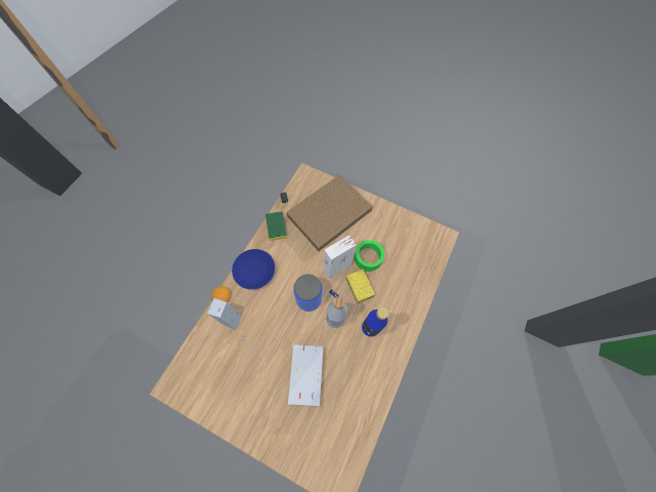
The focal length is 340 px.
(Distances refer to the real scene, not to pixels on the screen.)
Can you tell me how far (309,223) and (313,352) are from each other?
17.36 inches

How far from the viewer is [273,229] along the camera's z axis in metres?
1.218

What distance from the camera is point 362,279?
115.3cm

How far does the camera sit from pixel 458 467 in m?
1.596

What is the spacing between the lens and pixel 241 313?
3.710ft

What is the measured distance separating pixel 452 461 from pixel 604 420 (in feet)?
2.616

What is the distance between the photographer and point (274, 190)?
215.4cm

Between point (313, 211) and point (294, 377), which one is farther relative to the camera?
point (313, 211)

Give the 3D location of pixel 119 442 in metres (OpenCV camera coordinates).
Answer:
(-0.974, 0.917, 1.601)

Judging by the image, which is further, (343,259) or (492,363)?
(492,363)

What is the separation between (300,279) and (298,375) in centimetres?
28.7

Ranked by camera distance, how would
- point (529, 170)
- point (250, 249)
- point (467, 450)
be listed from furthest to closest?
point (529, 170), point (467, 450), point (250, 249)

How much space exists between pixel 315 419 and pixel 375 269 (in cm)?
51.1

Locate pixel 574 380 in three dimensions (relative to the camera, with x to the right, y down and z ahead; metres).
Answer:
(1.265, 0.692, 1.759)

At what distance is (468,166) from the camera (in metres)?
2.263

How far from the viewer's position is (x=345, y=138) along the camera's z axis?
2.326 metres

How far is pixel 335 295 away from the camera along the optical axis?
3.765 feet
